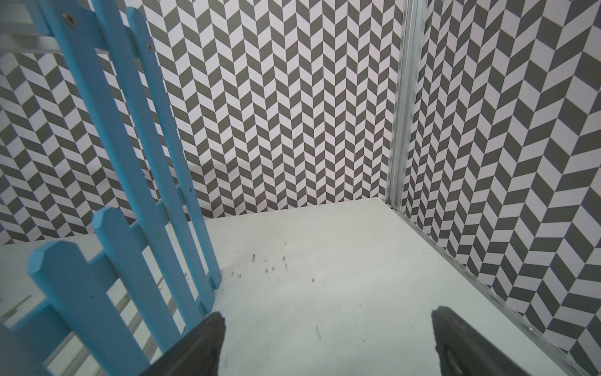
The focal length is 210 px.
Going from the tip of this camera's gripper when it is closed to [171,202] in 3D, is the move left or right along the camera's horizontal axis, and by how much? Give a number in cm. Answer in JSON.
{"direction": "left", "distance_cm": 13.8}

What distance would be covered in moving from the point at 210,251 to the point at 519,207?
1.352 feet

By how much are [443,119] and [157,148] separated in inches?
17.46

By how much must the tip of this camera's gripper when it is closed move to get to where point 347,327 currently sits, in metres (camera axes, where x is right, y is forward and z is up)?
(0.034, 0.157, -0.095)

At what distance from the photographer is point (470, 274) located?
0.357m

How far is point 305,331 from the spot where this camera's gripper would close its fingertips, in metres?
0.182

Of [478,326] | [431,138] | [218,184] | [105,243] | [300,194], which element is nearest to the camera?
[105,243]

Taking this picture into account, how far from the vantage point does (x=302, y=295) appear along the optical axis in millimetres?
293

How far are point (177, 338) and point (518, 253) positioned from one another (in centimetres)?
41.4

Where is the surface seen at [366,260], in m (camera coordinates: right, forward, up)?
(0.087, 0.355, -0.101)

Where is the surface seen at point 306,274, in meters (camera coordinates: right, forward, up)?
(-0.013, 0.326, -0.113)

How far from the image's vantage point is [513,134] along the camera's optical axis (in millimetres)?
278

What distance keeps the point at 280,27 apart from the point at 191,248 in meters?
0.403

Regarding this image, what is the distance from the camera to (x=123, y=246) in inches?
5.38

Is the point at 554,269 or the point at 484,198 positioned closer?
the point at 554,269

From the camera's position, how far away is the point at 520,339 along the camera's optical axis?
248mm

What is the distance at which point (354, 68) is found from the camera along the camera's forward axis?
0.456 meters

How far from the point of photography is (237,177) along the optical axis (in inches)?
19.13

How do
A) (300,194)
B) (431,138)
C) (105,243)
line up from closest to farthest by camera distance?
(105,243)
(431,138)
(300,194)

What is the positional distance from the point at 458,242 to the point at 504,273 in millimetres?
81

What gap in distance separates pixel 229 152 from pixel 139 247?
34.5cm

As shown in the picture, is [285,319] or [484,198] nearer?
[285,319]

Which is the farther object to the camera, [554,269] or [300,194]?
[300,194]

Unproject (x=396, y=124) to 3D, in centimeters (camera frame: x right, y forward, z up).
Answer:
(19.4, 49.8, 15.9)

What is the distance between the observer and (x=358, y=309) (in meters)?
0.273

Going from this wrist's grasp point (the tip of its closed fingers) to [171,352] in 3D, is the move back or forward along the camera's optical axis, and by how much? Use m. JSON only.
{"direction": "back", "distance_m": 0.027}

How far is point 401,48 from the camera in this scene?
1.487 ft
